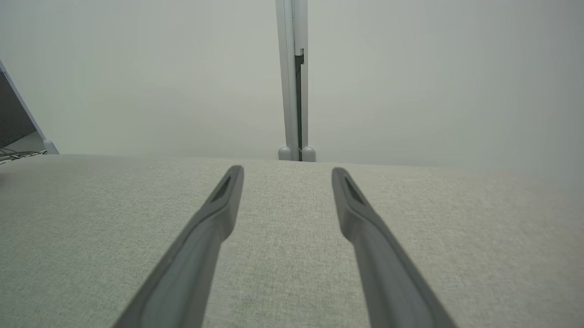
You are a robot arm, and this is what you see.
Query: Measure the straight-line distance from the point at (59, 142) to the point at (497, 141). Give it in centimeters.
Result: about 141.7 cm
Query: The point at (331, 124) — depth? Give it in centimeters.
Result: about 58.5 cm
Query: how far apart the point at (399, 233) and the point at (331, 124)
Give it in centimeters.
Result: about 40.9 cm
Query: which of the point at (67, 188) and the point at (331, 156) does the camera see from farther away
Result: the point at (331, 156)
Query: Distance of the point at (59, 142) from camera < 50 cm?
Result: no
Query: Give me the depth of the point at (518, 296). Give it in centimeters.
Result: about 15.5 cm
